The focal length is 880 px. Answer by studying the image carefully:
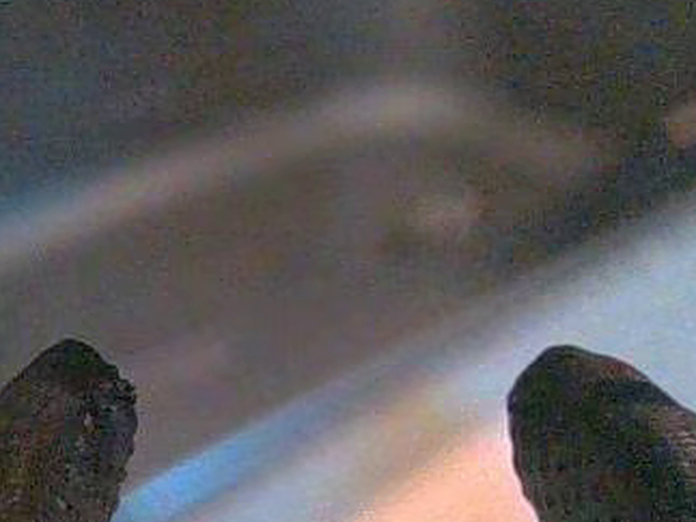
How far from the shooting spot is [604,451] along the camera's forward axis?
0.268ft

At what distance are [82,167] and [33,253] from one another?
2.36 inches

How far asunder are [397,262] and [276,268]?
2.62 inches

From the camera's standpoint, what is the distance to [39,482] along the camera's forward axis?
0.234 ft

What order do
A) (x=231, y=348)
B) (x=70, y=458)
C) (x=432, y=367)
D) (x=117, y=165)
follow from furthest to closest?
1. (x=117, y=165)
2. (x=231, y=348)
3. (x=432, y=367)
4. (x=70, y=458)

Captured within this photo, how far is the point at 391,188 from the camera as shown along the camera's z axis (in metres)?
0.542

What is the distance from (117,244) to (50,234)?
4.0 centimetres

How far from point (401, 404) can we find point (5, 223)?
395 millimetres

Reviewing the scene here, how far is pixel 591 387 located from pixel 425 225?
42.5cm

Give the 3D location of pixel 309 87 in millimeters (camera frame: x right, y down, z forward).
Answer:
(-26, -111, 574)

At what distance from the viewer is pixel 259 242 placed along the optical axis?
50.7cm

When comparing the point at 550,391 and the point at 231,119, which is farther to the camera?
the point at 231,119

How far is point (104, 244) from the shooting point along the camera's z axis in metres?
0.508

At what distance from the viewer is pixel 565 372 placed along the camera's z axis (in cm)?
9.6

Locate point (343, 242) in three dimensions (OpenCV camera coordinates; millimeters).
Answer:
(-4, -10, 504)

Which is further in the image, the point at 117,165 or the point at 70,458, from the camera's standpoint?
the point at 117,165

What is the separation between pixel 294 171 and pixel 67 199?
5.57 inches

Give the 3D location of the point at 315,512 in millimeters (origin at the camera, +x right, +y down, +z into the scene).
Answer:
(-5, 40, 136)

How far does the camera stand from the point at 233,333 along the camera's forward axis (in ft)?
1.474

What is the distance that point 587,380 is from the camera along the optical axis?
9.1 cm

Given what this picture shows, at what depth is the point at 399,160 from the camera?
1.844ft

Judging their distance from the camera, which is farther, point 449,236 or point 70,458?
point 449,236

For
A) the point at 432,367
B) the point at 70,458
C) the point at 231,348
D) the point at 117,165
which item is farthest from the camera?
the point at 117,165
